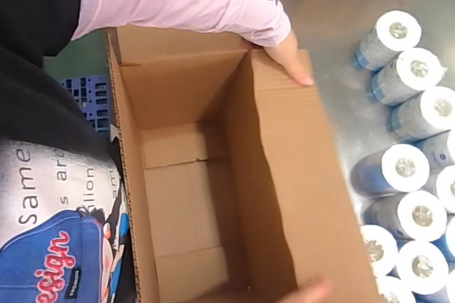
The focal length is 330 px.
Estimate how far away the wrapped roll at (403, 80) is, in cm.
78.5
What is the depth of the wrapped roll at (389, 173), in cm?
74.6
